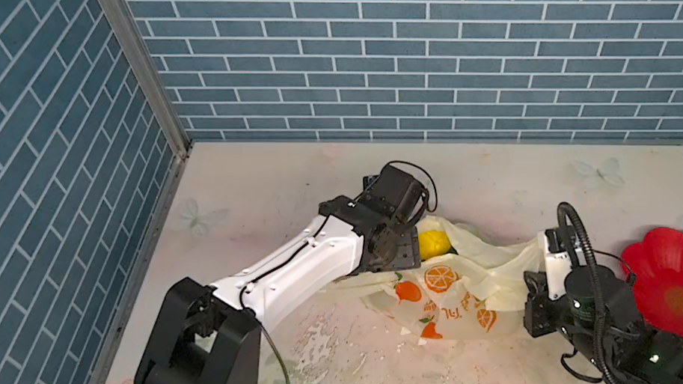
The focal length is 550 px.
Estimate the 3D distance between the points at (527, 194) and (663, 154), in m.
0.342
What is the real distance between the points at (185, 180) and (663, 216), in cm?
99.6
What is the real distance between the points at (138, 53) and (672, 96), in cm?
108.9
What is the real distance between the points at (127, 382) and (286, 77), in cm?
62.7
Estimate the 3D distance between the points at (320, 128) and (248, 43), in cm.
25.3
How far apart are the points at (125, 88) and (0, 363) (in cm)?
53.4
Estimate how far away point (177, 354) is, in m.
0.507
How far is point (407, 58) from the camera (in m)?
1.096
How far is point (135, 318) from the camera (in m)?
0.968
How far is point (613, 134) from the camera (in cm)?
126.9
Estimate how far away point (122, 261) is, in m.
1.037
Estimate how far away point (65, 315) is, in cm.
86.8
